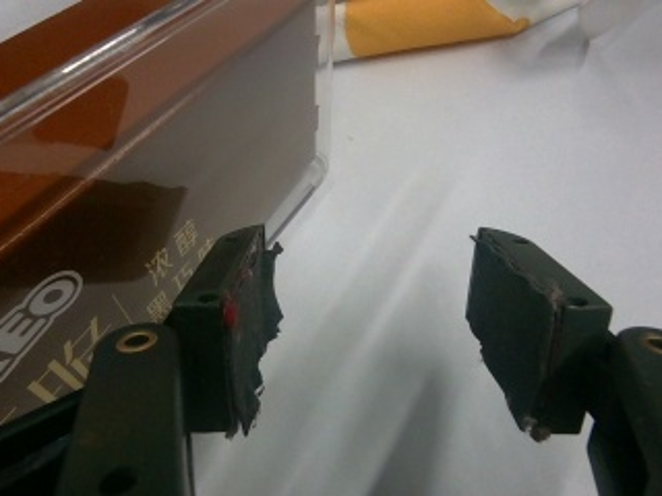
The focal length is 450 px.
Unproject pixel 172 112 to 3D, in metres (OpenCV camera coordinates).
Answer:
(-0.030, -0.025, 0.083)

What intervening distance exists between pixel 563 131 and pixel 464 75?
50mm

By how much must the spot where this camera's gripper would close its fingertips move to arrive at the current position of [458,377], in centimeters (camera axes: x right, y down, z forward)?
(2.3, 2.7, 0.2)

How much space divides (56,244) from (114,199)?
12 millimetres

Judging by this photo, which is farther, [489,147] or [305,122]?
[489,147]

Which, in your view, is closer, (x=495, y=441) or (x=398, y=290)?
(x=495, y=441)

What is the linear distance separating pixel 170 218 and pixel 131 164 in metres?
0.017

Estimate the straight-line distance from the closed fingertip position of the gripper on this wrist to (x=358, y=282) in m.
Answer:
0.019

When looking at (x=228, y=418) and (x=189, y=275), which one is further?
(x=189, y=275)

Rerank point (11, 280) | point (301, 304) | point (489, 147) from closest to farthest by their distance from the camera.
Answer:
point (11, 280), point (301, 304), point (489, 147)

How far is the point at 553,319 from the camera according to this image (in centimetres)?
6.6

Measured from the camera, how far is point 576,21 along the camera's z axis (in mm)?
231

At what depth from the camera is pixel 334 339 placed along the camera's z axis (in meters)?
0.120

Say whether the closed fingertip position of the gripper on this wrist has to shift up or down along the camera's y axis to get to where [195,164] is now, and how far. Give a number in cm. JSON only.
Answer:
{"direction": "up", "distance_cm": 2.4}

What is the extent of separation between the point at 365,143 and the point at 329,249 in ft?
0.169

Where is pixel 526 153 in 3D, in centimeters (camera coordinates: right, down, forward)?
(7.3, -3.5, 16.8)

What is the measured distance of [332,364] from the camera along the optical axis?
11.6 cm

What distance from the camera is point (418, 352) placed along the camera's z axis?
0.119 metres

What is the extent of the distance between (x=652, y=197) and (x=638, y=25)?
0.428ft

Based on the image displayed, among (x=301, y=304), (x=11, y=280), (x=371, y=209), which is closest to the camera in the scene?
(x=11, y=280)

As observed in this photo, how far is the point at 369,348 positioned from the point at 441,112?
0.108m

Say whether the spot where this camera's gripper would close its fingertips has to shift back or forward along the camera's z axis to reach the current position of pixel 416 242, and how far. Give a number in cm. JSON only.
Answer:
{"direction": "forward", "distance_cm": 2.9}

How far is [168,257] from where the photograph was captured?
0.097 meters

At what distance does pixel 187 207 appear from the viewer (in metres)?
0.097

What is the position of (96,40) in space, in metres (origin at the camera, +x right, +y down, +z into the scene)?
(-0.050, -0.044, 0.094)

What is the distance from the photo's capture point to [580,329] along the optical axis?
0.066 m

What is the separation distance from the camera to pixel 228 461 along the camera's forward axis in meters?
0.101
